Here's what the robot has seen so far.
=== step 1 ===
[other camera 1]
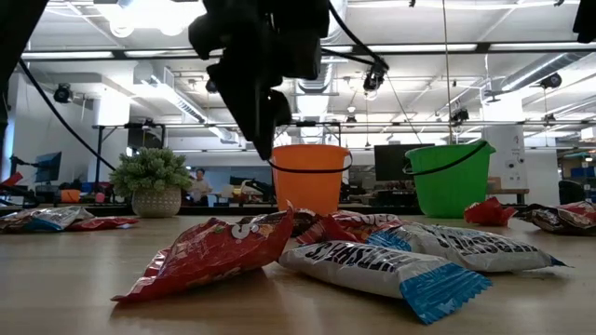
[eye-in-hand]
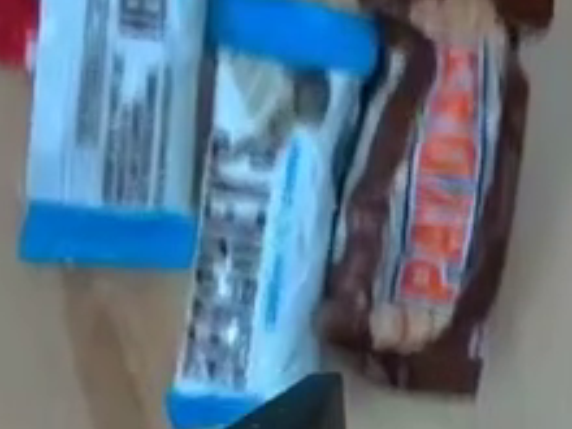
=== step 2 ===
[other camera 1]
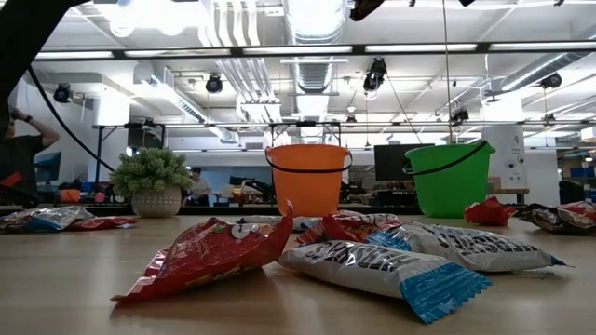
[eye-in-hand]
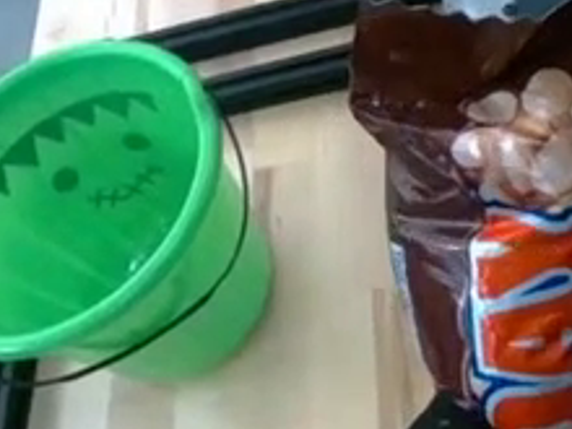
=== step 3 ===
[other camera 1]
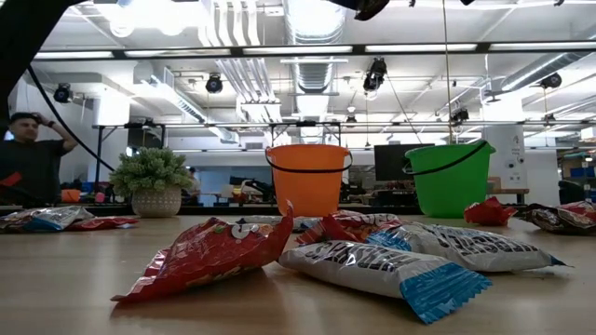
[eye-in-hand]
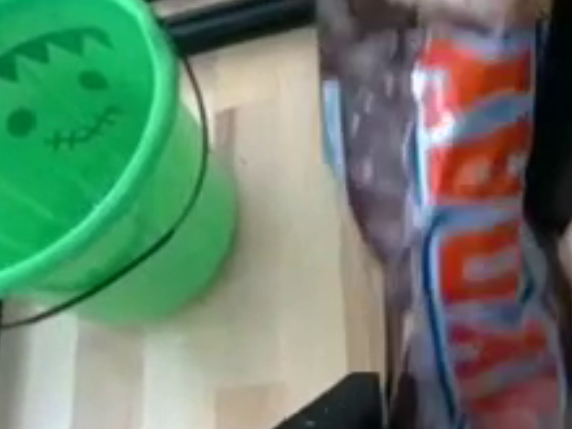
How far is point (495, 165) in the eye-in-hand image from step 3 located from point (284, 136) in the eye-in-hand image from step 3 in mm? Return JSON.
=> {"estimate_mm": 444}
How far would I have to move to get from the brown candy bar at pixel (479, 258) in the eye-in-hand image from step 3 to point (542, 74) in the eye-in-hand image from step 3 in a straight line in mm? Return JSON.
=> {"estimate_mm": 21}
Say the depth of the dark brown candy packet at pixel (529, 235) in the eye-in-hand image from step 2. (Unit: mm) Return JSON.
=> {"estimate_mm": 78}
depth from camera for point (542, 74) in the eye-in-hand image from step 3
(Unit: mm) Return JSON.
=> {"estimate_mm": 86}
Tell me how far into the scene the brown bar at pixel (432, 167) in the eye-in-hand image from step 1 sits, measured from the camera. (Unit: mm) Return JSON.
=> {"estimate_mm": 165}
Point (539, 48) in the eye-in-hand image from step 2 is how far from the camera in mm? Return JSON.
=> {"estimate_mm": 84}
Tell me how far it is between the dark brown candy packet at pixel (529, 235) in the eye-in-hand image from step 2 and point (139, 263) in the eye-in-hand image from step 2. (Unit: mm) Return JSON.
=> {"estimate_mm": 482}
